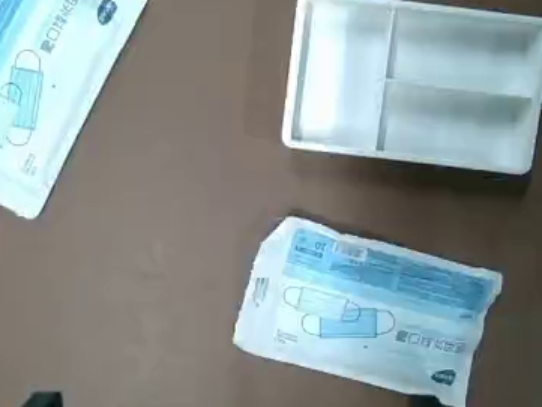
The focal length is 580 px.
### Depth reading at the spot at pixel x=170, y=195? Tell me briefly.
The camera is 580 mm from the spot at pixel x=170, y=195.

### Tell me if the spot at pixel x=406, y=350 is beyond 300 mm from the camera. Reply YES or NO.
YES

### Give the depth of the spot at pixel x=195, y=395 relative to the camera. Tell me briefly.
The spot at pixel x=195, y=395 sits about 597 mm away.

### What is the true 3D distance from the spot at pixel x=490, y=362 to the spot at pixel x=406, y=350? Tell me briefly.
Roughly 92 mm.

